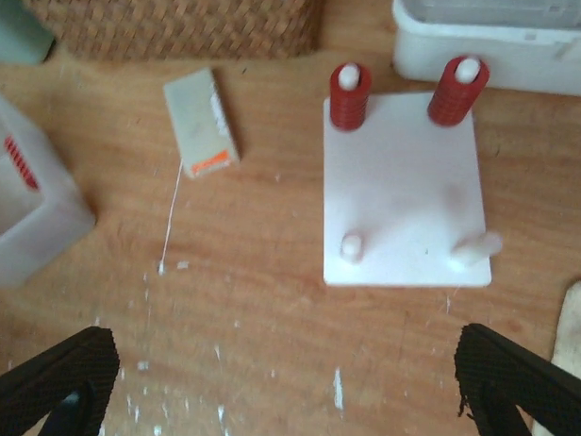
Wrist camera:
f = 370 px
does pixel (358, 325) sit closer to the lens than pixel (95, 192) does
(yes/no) Yes
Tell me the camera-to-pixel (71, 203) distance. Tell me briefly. Somewhere near 30 cm.
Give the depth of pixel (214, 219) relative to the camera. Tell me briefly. Roughly 32 cm.
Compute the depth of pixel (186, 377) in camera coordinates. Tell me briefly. About 29 cm.
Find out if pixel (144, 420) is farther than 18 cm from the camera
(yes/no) Yes
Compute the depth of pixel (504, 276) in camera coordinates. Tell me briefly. Its depth is about 28 cm.
